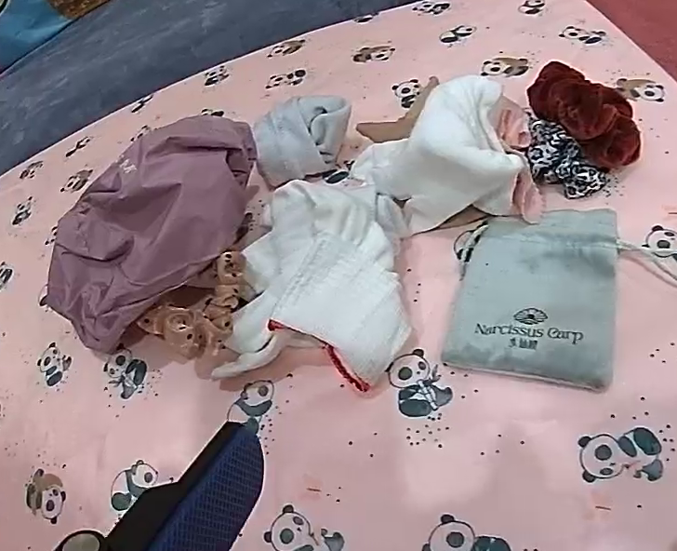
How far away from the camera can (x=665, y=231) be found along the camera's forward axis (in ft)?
0.842

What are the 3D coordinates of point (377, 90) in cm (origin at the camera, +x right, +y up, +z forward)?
(2.5, 13.5, 40.8)

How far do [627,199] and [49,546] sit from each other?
1.221 ft

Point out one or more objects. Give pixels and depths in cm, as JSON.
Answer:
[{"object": "purple cloth", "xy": [151, 226], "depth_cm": 26.8}, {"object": "panda-print table cover", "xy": [485, 487], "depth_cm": 21.4}, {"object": "maroon scrunchie", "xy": [583, 110], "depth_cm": 26.7}, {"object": "white sock", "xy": [457, 161], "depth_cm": 24.7}, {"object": "blue seat", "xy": [206, 21], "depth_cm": 65.4}, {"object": "grey drawstring pouch", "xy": [537, 301], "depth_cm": 24.9}]

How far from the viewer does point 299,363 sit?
282 millimetres

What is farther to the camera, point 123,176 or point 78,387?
point 78,387

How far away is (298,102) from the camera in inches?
13.78

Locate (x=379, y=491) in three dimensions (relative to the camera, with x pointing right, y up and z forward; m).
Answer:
(0.014, -0.090, 0.228)

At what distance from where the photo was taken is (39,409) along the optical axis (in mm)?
324

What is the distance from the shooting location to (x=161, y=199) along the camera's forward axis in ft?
0.864

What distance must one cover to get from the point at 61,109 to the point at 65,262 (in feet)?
1.305

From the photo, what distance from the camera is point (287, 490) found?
9.54 inches

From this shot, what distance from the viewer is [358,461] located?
0.788 feet

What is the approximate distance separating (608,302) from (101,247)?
0.846 ft

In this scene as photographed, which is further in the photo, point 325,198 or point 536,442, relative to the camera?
point 325,198

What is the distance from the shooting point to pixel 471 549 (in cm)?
20.1

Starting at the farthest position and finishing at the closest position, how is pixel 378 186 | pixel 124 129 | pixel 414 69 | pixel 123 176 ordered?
pixel 124 129
pixel 414 69
pixel 378 186
pixel 123 176

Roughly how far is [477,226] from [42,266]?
339mm
